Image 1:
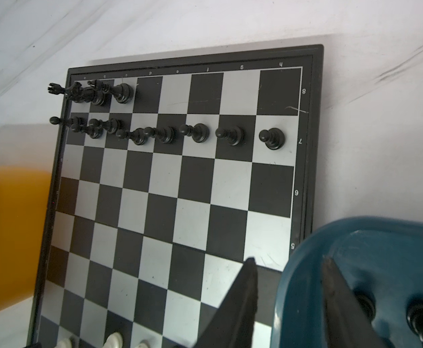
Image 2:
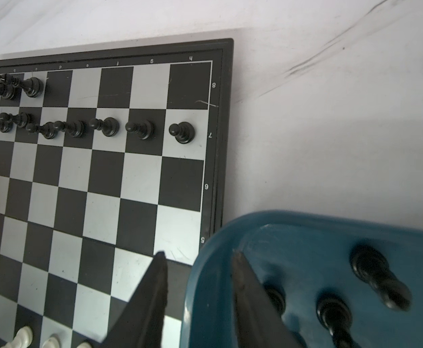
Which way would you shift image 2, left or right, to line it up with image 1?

right

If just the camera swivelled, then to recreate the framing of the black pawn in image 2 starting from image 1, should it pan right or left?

right

